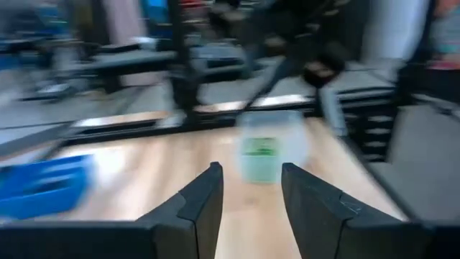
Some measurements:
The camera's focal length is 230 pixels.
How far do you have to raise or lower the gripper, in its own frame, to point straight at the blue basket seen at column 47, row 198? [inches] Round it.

down 7 inches

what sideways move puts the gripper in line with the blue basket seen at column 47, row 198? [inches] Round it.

left 13 inches

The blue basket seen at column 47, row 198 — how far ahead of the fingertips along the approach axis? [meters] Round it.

0.24 meters

